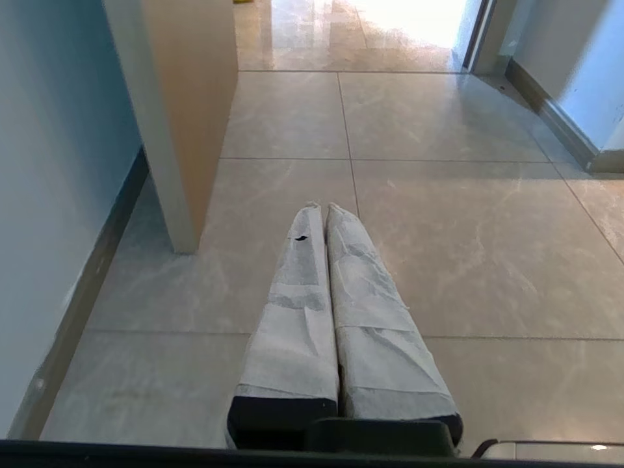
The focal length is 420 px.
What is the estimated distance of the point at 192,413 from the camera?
0.724m

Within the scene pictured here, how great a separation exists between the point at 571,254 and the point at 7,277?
1.171 meters

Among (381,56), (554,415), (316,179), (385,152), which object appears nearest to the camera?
(554,415)

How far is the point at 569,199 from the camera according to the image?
1.202 metres

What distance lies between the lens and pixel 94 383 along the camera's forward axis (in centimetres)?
75.0

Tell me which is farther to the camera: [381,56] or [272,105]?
[381,56]

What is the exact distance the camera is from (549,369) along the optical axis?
0.830 m

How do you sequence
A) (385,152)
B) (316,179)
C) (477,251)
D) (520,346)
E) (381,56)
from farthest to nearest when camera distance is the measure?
(381,56)
(385,152)
(316,179)
(477,251)
(520,346)

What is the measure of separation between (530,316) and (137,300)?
2.732 feet

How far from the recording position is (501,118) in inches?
59.31

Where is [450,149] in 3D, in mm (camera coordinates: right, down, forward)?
(428, -261, 1355)

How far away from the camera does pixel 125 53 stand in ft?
2.128

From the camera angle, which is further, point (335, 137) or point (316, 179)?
point (335, 137)

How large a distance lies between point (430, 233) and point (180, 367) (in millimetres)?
671

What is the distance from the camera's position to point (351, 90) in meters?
1.624

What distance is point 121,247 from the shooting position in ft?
3.252

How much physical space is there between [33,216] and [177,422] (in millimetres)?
428

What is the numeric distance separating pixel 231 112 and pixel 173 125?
73.4cm

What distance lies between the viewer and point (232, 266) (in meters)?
0.972

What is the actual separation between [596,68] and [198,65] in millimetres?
1123

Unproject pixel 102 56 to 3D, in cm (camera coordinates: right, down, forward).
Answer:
(-47.6, -40.1, 93.2)

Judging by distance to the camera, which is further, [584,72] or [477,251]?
[584,72]

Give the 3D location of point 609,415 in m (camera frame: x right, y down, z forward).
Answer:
(0.520, 0.319, 0.772)
